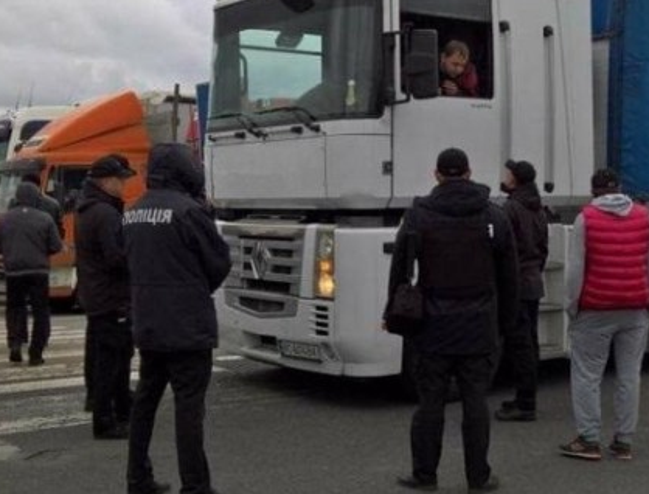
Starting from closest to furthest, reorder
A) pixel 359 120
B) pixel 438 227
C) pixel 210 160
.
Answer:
pixel 438 227, pixel 359 120, pixel 210 160

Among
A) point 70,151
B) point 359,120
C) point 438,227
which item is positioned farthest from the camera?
point 70,151

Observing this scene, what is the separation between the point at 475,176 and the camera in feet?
24.7

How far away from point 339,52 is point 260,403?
9.23ft

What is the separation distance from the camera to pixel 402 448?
637 cm

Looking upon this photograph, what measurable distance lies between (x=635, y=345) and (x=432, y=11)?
2.85 m

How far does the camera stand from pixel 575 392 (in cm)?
617

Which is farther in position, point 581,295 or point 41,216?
point 41,216

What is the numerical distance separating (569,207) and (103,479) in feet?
14.3

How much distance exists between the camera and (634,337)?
20.1ft

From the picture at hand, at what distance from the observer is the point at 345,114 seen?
7.07 meters

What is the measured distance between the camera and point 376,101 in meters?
7.01

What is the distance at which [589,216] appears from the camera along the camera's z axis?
19.9 ft

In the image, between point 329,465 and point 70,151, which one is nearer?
point 329,465

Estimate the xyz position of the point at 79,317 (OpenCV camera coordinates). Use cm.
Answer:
(-370, 107, 1482)

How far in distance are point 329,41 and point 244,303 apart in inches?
88.1

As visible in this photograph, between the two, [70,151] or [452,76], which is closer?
[452,76]

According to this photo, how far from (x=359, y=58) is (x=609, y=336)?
2.61 metres

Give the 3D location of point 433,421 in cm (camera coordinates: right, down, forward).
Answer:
(60, 95, 541)

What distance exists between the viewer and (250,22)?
314 inches

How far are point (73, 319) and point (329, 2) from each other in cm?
871

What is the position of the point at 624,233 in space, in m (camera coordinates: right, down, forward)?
(1.83, -0.08, 6.01)

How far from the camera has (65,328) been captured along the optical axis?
13.1 meters
